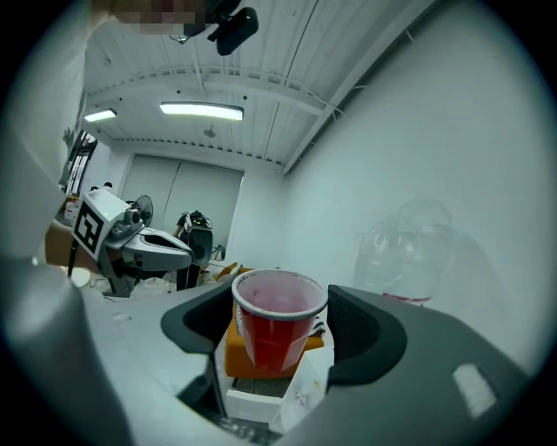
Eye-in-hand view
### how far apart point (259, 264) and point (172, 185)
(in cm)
284.1 centimeters

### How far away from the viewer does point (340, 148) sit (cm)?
112.3 centimeters

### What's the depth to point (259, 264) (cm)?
272.5 centimeters

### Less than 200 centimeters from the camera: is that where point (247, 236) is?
no

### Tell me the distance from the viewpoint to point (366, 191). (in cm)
75.0 centimeters

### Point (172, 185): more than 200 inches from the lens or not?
no

